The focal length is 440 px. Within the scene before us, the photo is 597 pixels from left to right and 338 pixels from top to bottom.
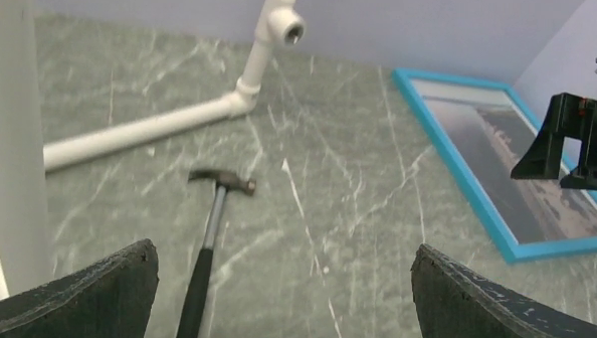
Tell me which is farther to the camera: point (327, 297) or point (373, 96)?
point (373, 96)

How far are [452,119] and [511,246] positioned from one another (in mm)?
304

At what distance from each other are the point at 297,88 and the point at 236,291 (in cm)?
39.6

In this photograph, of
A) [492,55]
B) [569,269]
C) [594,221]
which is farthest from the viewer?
[492,55]

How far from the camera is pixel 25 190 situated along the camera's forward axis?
0.197m

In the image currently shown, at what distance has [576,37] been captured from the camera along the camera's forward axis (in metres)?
0.905

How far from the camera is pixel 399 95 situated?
2.769 feet

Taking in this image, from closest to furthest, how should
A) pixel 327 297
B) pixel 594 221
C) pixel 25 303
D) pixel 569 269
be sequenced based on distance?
pixel 25 303
pixel 327 297
pixel 569 269
pixel 594 221

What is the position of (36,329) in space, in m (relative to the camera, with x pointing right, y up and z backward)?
(-0.049, -0.030, -0.079)

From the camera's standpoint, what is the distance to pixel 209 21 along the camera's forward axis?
2.403 feet

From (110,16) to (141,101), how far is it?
0.187 metres

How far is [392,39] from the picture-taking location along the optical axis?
85.6cm

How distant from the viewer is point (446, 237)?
61.8 cm

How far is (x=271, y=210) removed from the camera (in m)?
0.542

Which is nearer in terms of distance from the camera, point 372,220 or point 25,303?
point 25,303

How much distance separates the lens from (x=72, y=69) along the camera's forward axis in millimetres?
589

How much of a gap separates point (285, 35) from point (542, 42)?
69.9 cm

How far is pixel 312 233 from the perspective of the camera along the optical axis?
1.768ft

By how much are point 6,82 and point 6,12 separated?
2.8 centimetres

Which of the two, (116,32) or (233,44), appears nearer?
(116,32)

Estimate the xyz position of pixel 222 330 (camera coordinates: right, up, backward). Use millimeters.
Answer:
(-75, -159, -418)

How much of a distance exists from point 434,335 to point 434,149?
676 mm

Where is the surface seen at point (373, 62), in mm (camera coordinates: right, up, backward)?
(151, 212, -887)
